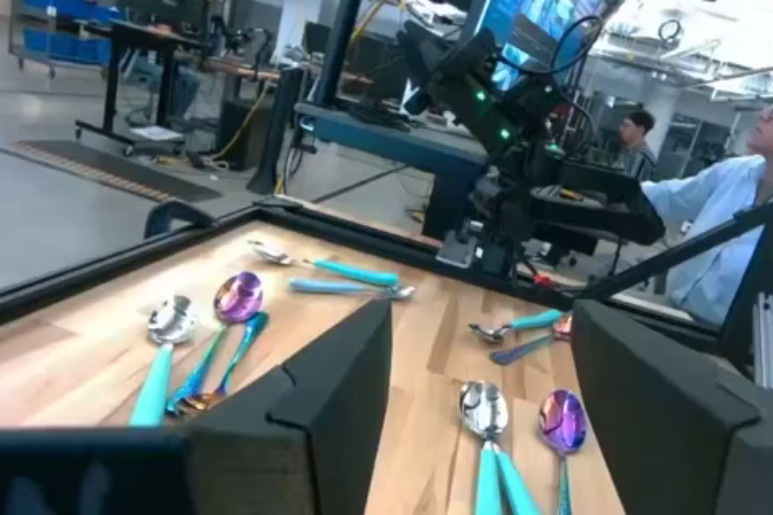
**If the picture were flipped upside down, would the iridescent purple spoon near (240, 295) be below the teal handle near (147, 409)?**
yes

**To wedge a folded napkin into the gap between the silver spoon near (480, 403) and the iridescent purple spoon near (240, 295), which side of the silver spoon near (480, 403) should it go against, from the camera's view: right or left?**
left

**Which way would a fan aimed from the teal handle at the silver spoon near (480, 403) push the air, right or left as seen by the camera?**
right

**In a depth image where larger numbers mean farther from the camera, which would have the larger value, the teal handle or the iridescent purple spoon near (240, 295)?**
the iridescent purple spoon

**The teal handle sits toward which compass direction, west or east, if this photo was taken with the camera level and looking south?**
east

